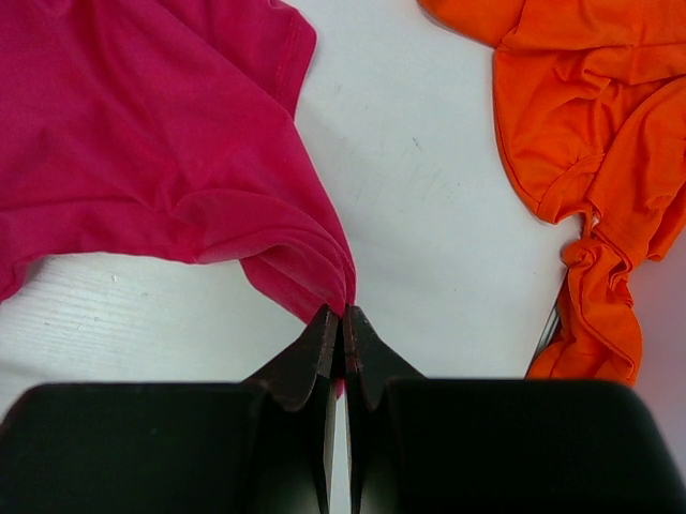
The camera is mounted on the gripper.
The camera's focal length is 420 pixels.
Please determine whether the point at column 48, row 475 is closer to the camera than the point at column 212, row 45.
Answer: yes
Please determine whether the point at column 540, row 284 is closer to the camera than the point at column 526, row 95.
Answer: no
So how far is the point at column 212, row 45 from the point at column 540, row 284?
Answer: 305 millimetres
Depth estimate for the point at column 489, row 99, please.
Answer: 311 millimetres
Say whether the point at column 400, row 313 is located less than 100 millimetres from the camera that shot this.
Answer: no
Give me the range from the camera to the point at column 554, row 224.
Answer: 328 millimetres
